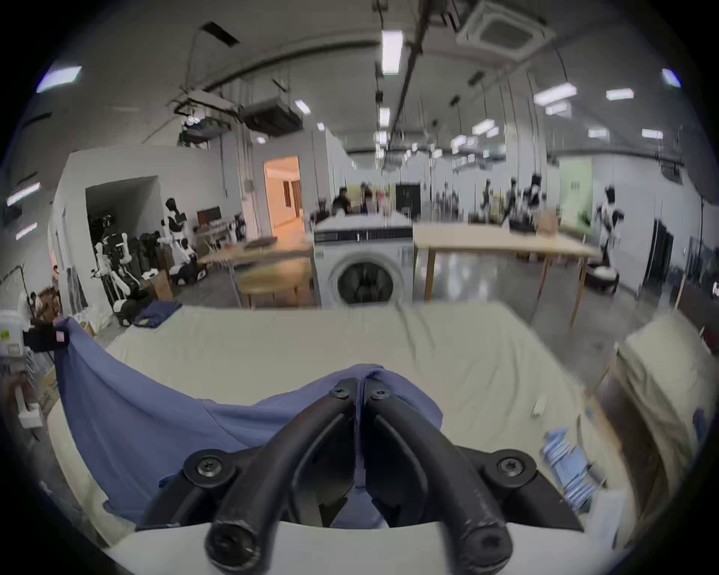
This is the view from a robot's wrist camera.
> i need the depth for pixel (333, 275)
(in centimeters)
About 129.3 cm.
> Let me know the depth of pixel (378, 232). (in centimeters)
About 116.2 cm.
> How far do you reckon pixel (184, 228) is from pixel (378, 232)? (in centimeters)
About 371.1 cm.
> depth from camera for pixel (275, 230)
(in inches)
About 247.8 in.
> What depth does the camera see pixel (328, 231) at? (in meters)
About 1.185 m.
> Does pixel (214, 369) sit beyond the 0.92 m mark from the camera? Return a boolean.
False
